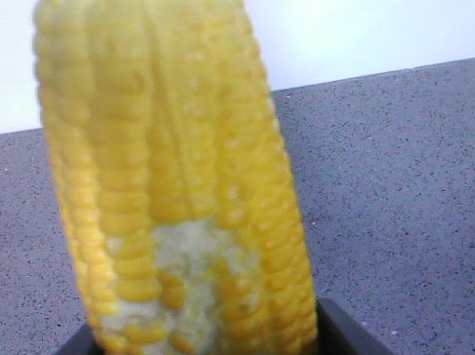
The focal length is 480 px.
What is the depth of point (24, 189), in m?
0.514
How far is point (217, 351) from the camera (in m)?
0.092
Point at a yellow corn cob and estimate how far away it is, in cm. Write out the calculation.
Location: (170, 160)
Edge pixels: (72, 255), (298, 210)
Size in pixels = sqrt((298 - 72)**2 + (255 - 210)**2) = 230 px
True size ~ 4.4 cm
Depth = focal length * true size / size in pixels = 480 * 4.4 / 230 = 9.2 cm
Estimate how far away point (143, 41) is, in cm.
7.8
